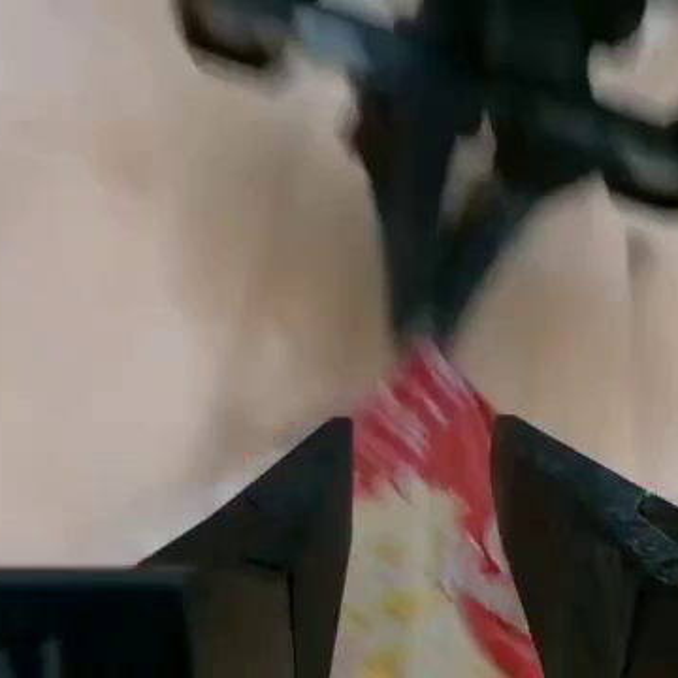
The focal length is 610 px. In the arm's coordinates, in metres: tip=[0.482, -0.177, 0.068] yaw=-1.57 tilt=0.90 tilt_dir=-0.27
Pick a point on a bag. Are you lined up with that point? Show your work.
Bag: at (419, 479)
Going straight down, the gripper lands at: (327, 530)
Gap right in the image ≈ 0.022 m
Gap up in the image ≈ 0.013 m
Image right, in the arm's axes = (cos(yaw), sin(yaw)) = (cos(-1.57), sin(-1.57)) = (0.001, -1.000)
Image up, in the arm's axes = (-sin(yaw), cos(yaw)) = (1.000, 0.001)
Move = gap right × image right + gap up × image up = 0.022 × (0.001, -1.000) + 0.013 × (1.000, 0.001) = (0.013, -0.022) m
Goal = tip + move = (0.482, -0.177) + (0.013, -0.022) = (0.495, -0.199) m
Distance to move = √(0.013² + (-0.022)²) = 0.026 m
Lined up (within 0.02 m)? 0.026 ≥ 0.02, so no
